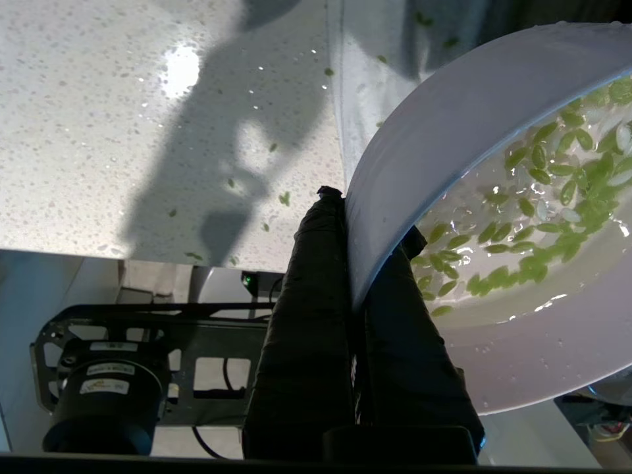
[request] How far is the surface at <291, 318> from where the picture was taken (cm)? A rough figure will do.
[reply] 9 cm.
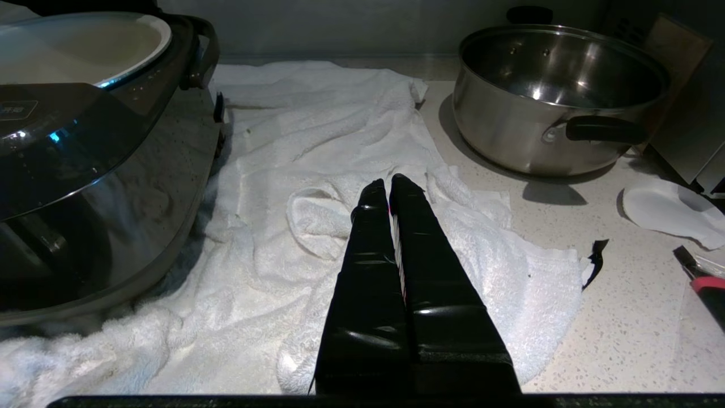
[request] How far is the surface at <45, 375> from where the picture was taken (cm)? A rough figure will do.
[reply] 28 cm.
